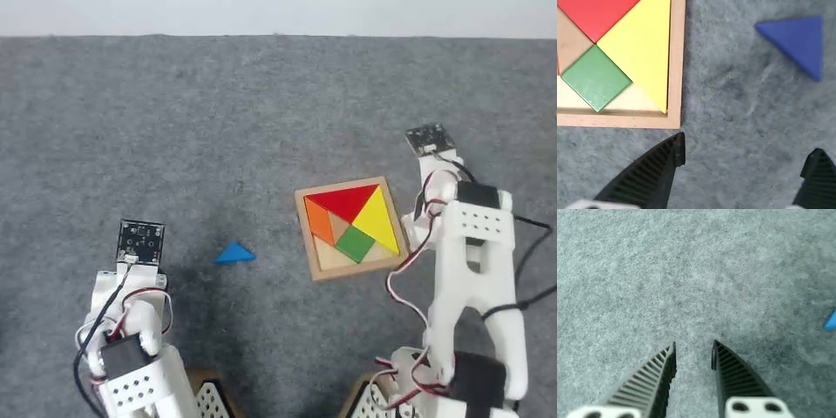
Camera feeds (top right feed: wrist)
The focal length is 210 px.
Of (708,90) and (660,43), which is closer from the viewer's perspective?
(660,43)

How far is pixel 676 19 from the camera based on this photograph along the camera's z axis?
0.145 metres

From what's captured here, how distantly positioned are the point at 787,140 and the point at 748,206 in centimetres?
7.5

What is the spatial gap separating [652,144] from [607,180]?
53 millimetres

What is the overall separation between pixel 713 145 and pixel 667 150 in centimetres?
7.8

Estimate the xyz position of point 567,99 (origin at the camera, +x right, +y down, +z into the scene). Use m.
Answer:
(-0.098, -0.004, 0.163)

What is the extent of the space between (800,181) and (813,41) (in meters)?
0.129

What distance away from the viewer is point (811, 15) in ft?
0.519

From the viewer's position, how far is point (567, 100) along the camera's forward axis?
0.163m

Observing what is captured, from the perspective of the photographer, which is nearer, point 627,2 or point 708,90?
point 627,2

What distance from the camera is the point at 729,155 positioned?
18.5 centimetres

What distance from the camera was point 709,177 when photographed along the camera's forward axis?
0.189 meters

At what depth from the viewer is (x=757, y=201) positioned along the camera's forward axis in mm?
201

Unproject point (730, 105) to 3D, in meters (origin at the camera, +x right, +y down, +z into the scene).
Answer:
(0.028, 0.001, 0.173)

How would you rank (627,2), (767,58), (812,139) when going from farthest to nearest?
1. (812,139)
2. (767,58)
3. (627,2)

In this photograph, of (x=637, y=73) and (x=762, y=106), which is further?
(x=762, y=106)

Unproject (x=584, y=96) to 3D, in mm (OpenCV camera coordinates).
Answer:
(-83, -6, 158)

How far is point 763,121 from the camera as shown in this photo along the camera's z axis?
7.05 inches

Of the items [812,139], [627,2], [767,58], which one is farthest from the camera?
[812,139]

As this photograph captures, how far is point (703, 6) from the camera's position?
6.01 inches

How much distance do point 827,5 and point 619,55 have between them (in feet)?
0.519

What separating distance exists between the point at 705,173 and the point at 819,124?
0.110 m

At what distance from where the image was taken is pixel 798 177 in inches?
7.73
